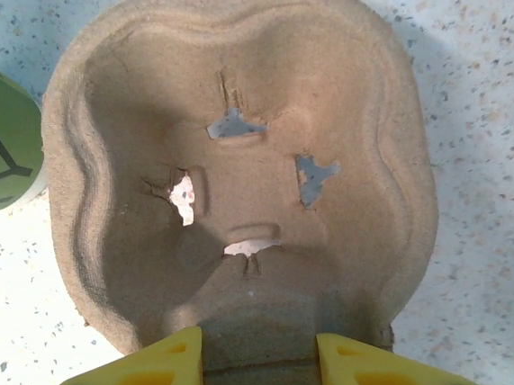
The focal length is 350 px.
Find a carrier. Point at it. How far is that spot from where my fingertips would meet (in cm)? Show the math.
Where the fingertips would meet: at (264, 350), depth ≈ 9.3 cm
Carrier: at (239, 171), depth ≈ 13.7 cm
Ahead = object depth - fingertip depth = 13.7 - 9.3 = 4.4 cm
Right of the fingertips ≈ -0.9 cm
Down from the fingertips ≈ -5.3 cm
Straight-line distance = √(ahead² + right² + down²) = √(4.4² + (-0.9)² + (-5.3)²) = 6.9 cm
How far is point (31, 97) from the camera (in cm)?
16.4
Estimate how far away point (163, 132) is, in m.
0.129
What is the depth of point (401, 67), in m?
0.095
